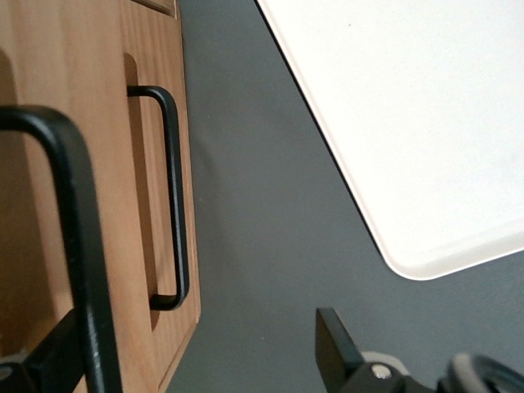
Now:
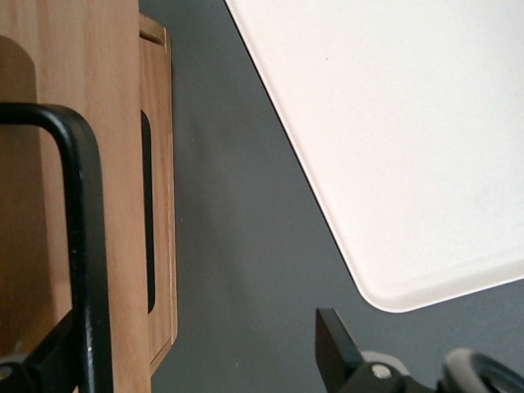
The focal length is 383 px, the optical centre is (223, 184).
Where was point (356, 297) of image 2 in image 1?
[382, 267]
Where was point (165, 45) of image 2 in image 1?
[175, 16]
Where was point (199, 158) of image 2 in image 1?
[216, 135]
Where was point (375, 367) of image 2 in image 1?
on the gripper
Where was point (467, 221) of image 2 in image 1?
[494, 187]
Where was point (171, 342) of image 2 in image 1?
[196, 321]
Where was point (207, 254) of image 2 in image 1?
[228, 233]
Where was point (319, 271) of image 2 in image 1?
[344, 244]
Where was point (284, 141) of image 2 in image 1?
[305, 113]
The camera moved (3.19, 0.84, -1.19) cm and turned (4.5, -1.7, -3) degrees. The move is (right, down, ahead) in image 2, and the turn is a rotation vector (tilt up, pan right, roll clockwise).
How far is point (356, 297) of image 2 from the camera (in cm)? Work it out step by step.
Match in image 1: (382, 267)
Lens distortion: small
Without the rotation = (382, 267) rotated by (-4.5, 1.7, 3) degrees = (394, 309)
Parallax in x = 394 − 356 = 38 px
Pixels from centre = 394 − 223 = 171 px
Depth = (focal length × move right − pixels from centre × move ahead) ÷ parallax = (383 × 3.19 − 171 × (-1.19)) ÷ 38 = (1221.77 − (-203.49)) ÷ 38 = 1425.26 ÷ 38 = 37.5 cm
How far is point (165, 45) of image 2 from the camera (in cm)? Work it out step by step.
Match in image 1: (175, 16)
Lens distortion: small
Without the rotation = (175, 16) rotated by (-4.5, 1.7, 3) degrees = (196, 49)
Parallax in x = 196 − 165 = 31 px
Pixels from centre = 196 − 223 = -27 px
Depth = (focal length × move right − pixels from centre × move ahead) ÷ parallax = (383 × 3.19 − (-27) × (-1.19)) ÷ 31 = (1221.77 − 32.13) ÷ 31 = 1189.64 ÷ 31 = 38.4 cm
